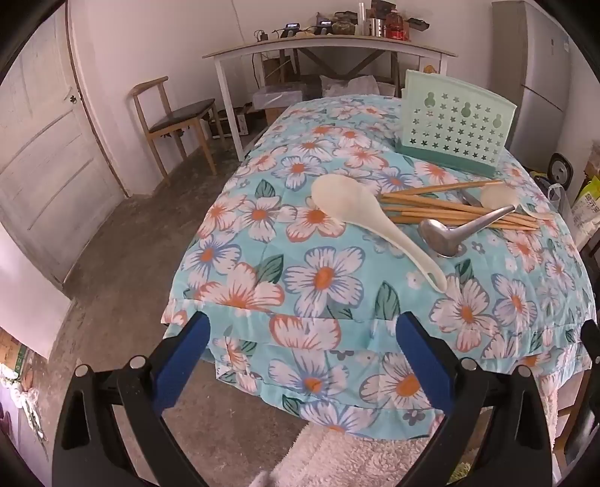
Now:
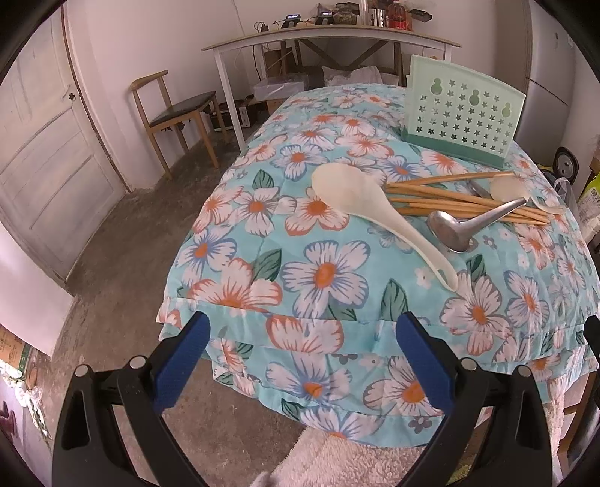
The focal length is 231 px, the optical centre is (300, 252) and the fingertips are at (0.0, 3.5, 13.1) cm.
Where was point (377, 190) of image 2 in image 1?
[371, 200]
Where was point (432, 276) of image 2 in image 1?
[423, 279]
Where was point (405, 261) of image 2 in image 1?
[398, 265]
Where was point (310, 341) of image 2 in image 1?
[310, 339]
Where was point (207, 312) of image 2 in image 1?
[210, 313]
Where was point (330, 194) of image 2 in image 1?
[329, 203]
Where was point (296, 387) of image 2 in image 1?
[297, 383]
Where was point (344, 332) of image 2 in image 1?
[341, 330]
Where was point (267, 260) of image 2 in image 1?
[270, 265]
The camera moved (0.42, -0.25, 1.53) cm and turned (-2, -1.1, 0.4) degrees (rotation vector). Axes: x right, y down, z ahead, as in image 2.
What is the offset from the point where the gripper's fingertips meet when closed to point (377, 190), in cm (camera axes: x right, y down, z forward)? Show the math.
Same point in image 1: (371, 200)
Lens distortion: small
Corrected for the turn = (371, 200) rotated by (2, 1.1, -0.4) degrees = (376, 191)
Shift in x = 376 - 377 = -1 px, too small to triangulate
Estimated depth ≈ 21.4 cm
Right of the camera ≈ 7.6 cm
Down from the camera ≈ -6.1 cm
Offset = (right, down, depth) - fingertips = (7.6, -6.1, 21.4) - (0.0, 3.5, 13.1) = (7.6, -9.6, 8.3) cm
Between the fingers? no
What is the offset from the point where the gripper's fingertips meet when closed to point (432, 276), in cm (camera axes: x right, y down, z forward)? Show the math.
Same point in image 1: (423, 279)
Lens distortion: too large to triangulate
Estimated depth ≈ 15.0 cm
Right of the camera ≈ 9.8 cm
Down from the camera ≈ 1.8 cm
Offset = (right, down, depth) - fingertips = (9.8, 1.8, 15.0) - (0.0, 3.5, 13.1) = (9.8, -1.7, 1.9) cm
Between the fingers? no
